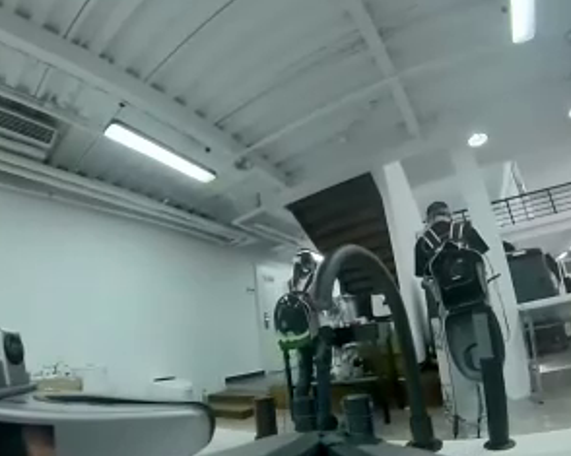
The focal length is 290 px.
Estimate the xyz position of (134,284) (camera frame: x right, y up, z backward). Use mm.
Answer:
(-1852, -631, -3369)

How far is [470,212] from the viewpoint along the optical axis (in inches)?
96.82

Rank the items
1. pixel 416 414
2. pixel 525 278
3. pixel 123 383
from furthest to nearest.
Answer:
pixel 123 383
pixel 525 278
pixel 416 414

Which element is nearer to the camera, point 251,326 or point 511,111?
point 511,111

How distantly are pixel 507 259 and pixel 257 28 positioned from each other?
2.941 metres

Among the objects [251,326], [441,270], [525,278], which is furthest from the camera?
[251,326]

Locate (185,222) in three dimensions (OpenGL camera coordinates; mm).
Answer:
(-1323, 99, -3857)

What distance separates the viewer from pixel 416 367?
35.7 centimetres

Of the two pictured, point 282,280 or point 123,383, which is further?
point 282,280

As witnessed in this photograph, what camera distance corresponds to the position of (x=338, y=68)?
238.6cm

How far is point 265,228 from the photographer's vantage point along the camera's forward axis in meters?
4.572

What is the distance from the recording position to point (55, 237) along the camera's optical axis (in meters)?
2.810

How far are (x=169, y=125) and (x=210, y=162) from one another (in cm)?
70.1

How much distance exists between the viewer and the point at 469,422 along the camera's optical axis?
4.330 feet

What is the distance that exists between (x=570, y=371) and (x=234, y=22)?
13.953 feet

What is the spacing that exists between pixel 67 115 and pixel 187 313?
8.891 feet

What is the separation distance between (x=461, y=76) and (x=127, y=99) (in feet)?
9.501

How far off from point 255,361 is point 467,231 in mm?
3921

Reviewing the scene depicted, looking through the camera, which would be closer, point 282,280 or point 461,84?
point 461,84

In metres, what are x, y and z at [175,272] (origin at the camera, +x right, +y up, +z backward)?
(-1.506, -0.574, -3.881)

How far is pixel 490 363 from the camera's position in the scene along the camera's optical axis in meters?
0.290

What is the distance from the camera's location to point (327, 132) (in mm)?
3145

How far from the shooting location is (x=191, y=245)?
423.3 cm
